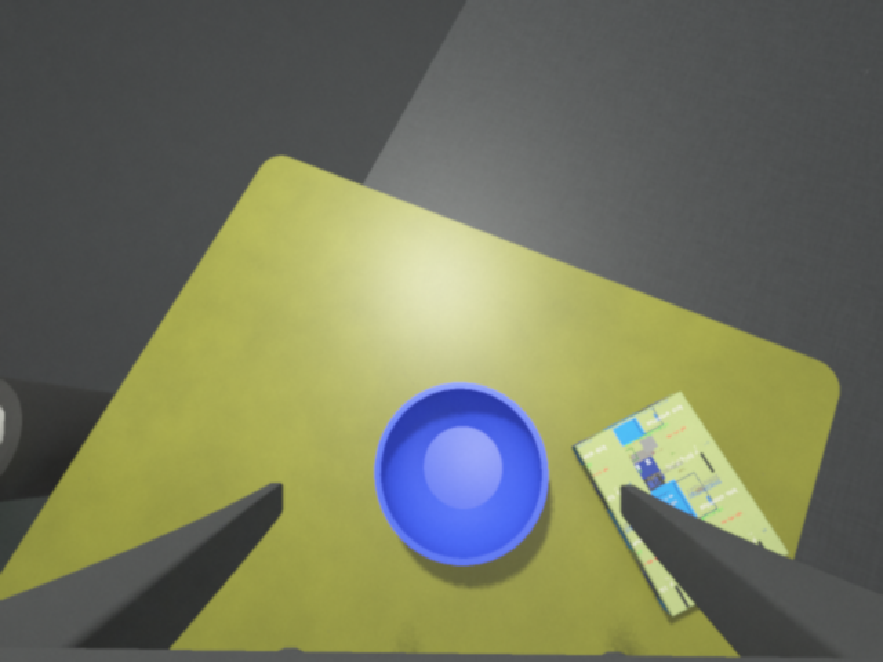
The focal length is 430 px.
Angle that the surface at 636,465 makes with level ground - 0 degrees
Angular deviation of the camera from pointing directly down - 16 degrees
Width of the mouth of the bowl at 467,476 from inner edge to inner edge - 9.1 centimetres
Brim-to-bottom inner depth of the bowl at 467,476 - 3.2 centimetres
